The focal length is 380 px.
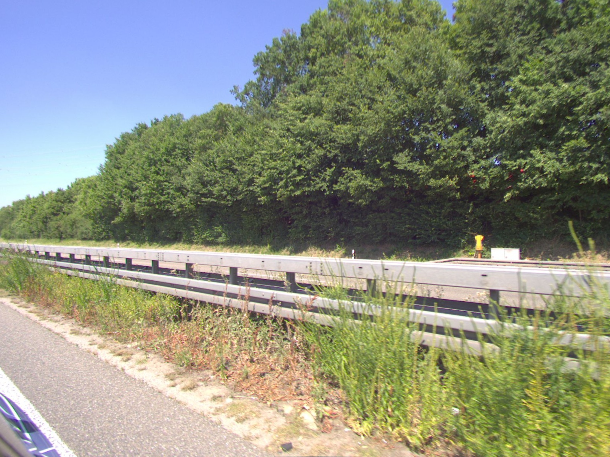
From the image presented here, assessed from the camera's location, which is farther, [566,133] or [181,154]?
[181,154]

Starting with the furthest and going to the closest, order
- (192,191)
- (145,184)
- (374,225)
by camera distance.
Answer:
1. (145,184)
2. (192,191)
3. (374,225)

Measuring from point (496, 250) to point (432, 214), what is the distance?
491 centimetres

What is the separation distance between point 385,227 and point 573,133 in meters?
14.5

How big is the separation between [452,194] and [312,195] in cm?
1227

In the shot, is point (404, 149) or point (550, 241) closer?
point (550, 241)

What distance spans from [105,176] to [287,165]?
149ft

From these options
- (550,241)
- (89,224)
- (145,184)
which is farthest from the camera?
(89,224)

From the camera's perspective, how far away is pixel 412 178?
1046 inches

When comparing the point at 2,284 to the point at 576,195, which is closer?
the point at 2,284

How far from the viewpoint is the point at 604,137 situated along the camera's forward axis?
62.2 ft

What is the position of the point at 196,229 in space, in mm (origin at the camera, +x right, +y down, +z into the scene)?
(-13450, 78, 47606)

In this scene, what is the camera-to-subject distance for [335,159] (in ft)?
99.6

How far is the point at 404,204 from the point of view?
2811cm

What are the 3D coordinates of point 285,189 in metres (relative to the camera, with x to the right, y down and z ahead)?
(-1.82, -3.65, 36.28)

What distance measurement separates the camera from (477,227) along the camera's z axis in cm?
2499

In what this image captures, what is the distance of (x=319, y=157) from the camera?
29.7 metres

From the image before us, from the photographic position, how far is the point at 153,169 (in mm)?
49268

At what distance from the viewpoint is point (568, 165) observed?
769 inches

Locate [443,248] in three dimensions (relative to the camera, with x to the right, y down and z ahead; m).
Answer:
(9.86, 1.41, 26.61)

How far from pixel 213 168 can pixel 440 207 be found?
951 inches

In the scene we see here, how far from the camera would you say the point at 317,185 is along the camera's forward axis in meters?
30.8

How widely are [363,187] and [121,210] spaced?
43314mm
